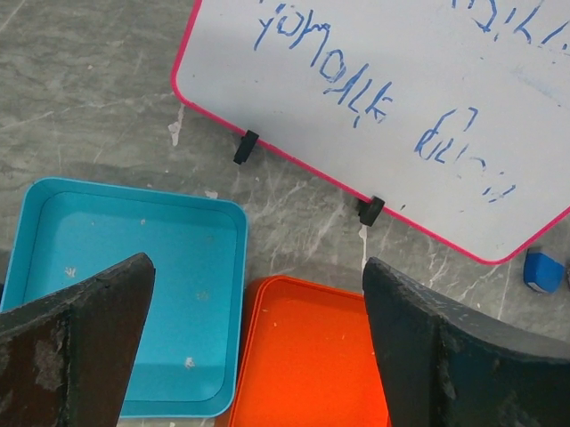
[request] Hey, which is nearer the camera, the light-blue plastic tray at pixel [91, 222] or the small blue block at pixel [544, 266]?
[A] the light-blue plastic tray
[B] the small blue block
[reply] [A]
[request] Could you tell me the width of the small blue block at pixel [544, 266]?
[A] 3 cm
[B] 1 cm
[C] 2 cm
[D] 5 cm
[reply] [D]
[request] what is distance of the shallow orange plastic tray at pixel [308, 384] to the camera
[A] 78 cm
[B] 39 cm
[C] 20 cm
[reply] [B]
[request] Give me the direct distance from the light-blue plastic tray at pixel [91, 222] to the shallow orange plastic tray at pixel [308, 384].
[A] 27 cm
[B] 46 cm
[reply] [A]
